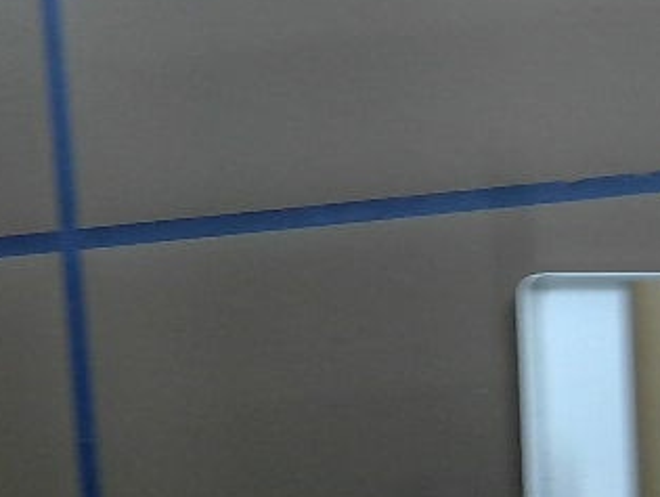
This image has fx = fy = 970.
Find the depth of pixel (198, 45).
a: 465 mm
b: 4325 mm
c: 977 mm
d: 2056 mm
a
Give the depth of pixel (11, 426) relative to the camera.
a: 252 mm
b: 470 mm
b
how far away is pixel (489, 112) from the camera in this shot
a: 237 mm
b: 441 mm
b
Any idea how far pixel (361, 412) is from pixel (11, 426)?
a: 245 mm
b: 165 mm
b
